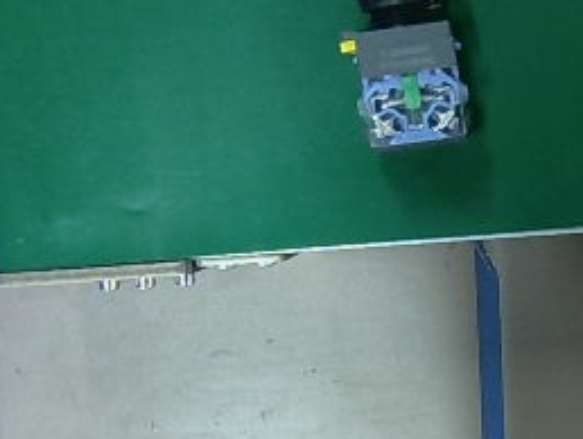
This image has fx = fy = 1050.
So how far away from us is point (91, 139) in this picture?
About 39.8 centimetres.
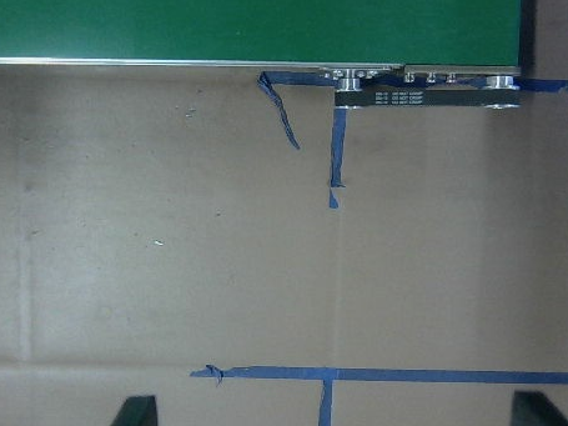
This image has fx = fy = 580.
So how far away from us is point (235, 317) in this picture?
About 48.1 centimetres.
